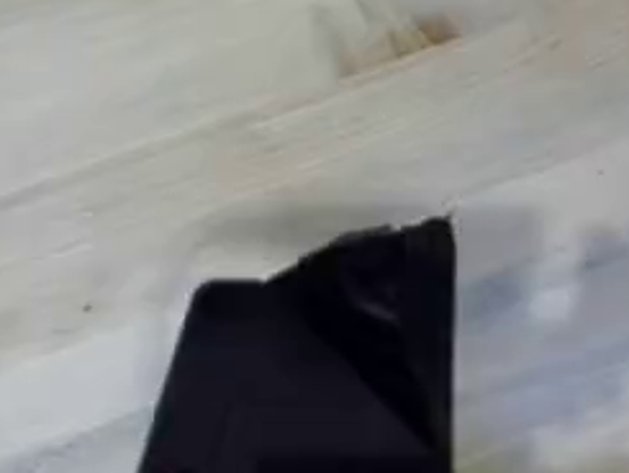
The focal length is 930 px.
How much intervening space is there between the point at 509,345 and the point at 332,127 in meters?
0.16

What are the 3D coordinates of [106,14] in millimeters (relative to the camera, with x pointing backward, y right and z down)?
(-555, -118, -128)

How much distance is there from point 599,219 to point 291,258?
0.596 ft

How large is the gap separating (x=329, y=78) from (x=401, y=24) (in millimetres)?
54

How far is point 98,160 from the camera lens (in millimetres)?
552

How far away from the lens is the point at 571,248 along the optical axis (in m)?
0.54

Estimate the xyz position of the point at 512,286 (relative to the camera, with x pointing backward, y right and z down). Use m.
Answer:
(-0.538, 0.116, 0.030)

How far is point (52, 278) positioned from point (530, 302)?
10.63 inches

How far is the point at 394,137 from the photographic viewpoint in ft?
1.79

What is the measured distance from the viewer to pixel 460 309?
0.54m

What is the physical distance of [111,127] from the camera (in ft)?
1.81

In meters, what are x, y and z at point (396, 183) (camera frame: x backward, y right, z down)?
(-0.544, 0.048, -0.031)

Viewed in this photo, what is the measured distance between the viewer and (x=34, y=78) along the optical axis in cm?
55.6

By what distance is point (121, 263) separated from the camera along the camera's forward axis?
55.0 centimetres

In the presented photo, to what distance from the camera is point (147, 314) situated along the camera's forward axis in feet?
1.80

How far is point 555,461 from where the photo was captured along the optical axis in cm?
53.5

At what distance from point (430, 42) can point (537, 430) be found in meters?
0.23

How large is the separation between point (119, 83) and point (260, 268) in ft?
0.44
